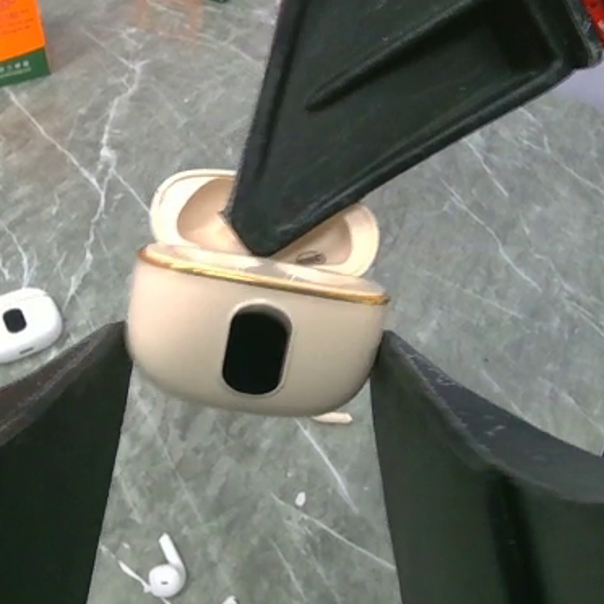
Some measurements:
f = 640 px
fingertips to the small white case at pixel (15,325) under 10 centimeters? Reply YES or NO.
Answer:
NO
